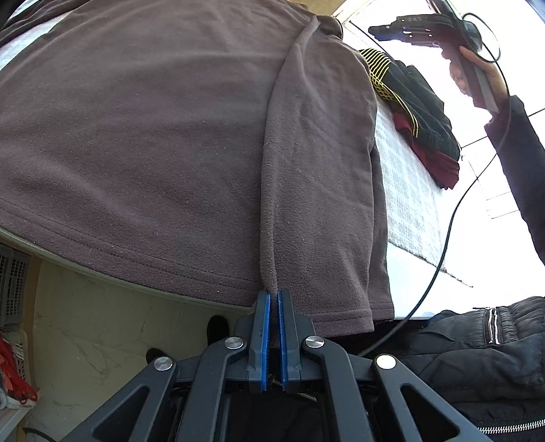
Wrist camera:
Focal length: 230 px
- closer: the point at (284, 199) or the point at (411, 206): The point at (284, 199)
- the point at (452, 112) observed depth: 0.64 metres
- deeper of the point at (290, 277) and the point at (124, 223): The point at (290, 277)
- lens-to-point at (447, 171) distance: 0.36 metres
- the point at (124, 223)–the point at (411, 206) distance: 0.32 metres
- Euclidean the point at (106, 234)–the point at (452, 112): 1.09 metres
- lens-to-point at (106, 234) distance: 0.10 metres
